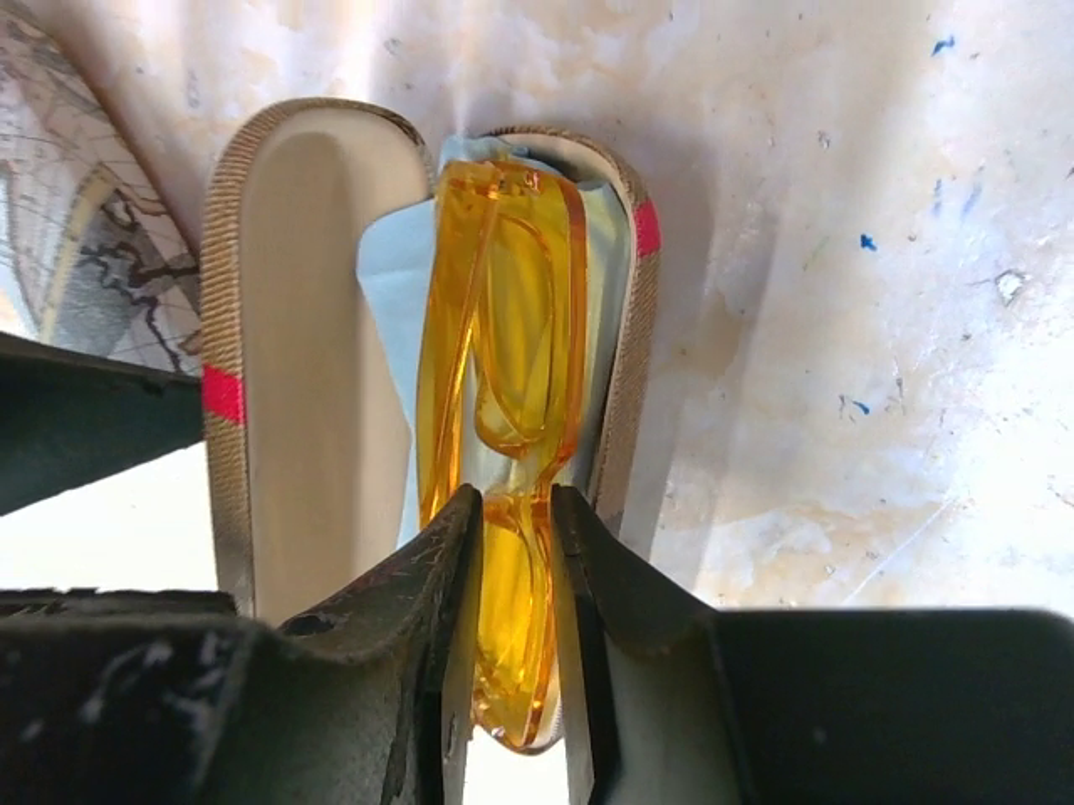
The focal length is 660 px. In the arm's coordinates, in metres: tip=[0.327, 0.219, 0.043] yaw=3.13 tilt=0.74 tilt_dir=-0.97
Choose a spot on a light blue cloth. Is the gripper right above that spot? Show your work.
Light blue cloth: pixel (396, 250)
Where the gripper would land: (520, 497)
Offset right in the image ≈ -0.033 m
Offset up in the image ≈ 0.053 m
Image right, in the arm's axes = (cos(yaw), sin(yaw)) = (cos(3.13), sin(3.13)) = (-1.000, 0.012)
Image up, in the arm's axes = (-sin(yaw), cos(yaw)) = (-0.012, -1.000)
Move = offset right × image right + offset up × image up = -0.033 × (-1.000, 0.012) + 0.053 × (-0.012, -1.000) = (0.032, -0.053) m
Target = tip + move = (0.327, 0.219) + (0.032, -0.053) = (0.359, 0.166) m
Distance to move = √(0.032² + (-0.053)²) = 0.062 m
Lined up (within 0.02 m)? 0.062 ≥ 0.02, so no
